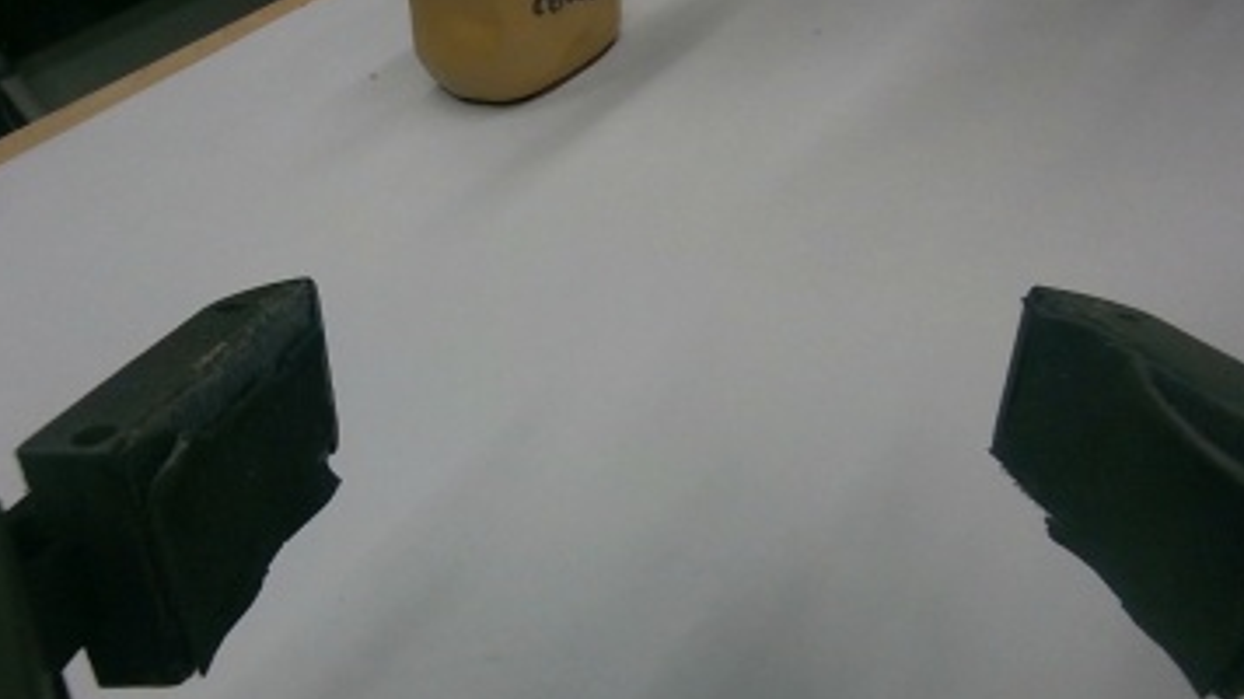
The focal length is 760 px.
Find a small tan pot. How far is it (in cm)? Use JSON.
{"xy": [511, 12], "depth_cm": 26.7}
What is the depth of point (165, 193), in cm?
29.6
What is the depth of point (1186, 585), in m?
0.07
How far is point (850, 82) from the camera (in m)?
0.26
